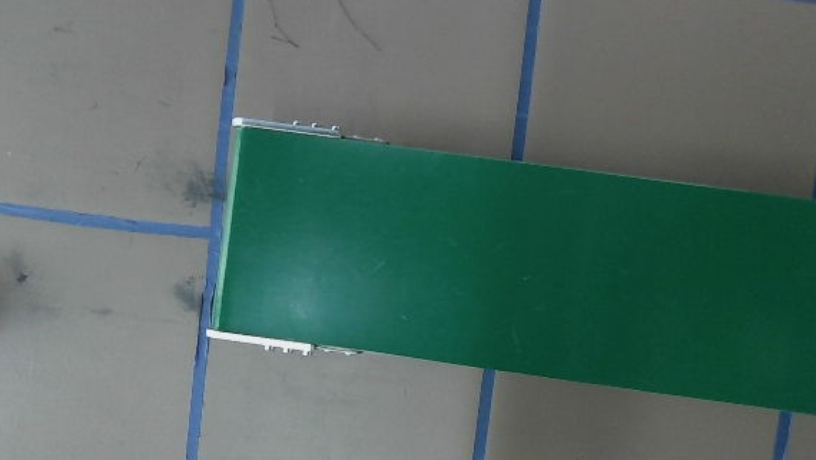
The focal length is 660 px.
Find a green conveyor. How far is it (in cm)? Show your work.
Position in the image: (663, 287)
Edge pixels: (540, 375), (567, 170)
Span in pixels = sqrt((567 - 540)^2 + (375 - 170)^2) = 207 px
Actual span: about 14.6 cm
Depth = focal length * actual span / span in pixels = 660 * 14.6 / 207 = 46.6 cm
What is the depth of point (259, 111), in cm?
54.6
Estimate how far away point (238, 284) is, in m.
0.48
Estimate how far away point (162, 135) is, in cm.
55.1
